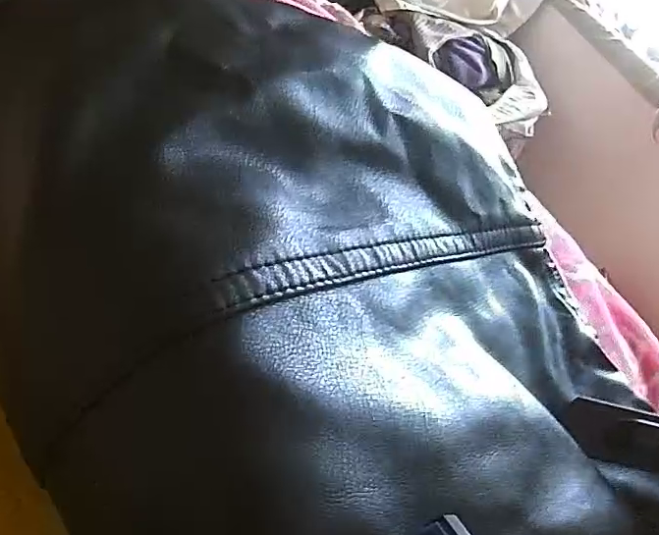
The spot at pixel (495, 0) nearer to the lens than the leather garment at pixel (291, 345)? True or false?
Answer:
False
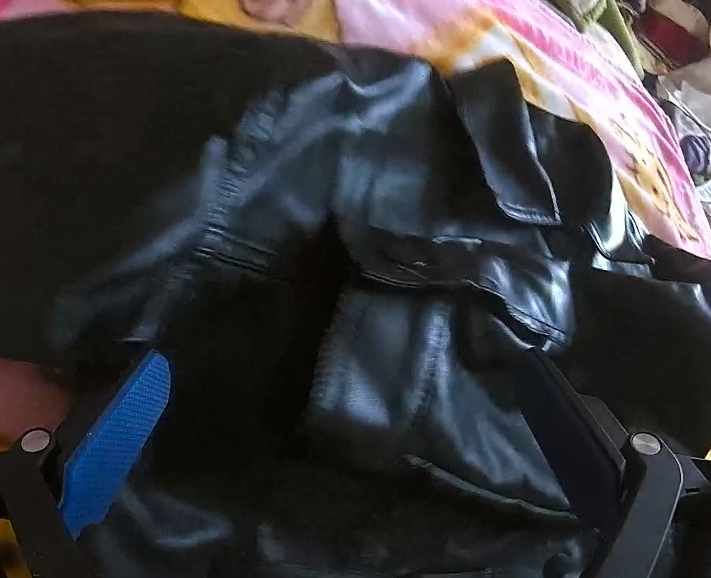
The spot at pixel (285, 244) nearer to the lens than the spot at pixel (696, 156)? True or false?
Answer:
True
